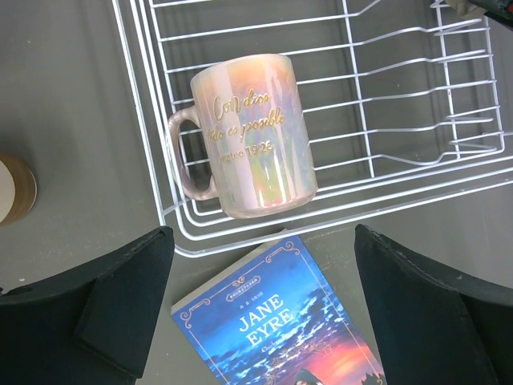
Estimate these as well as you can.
Lateral shift needed to align the end effector with the pale peach pearly mug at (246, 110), in centimeters?

left 1.2

How far must the arm move sideways so the gripper is aligned with the dish rack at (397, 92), in centimeters?

right 15.5

Forward distance along the approach axis, fingertips to the dish rack, in centimeters?

24.0

Project the fingertip-to-pale peach pearly mug vector onto the approach axis: how long is it, in centimeters?

10.9

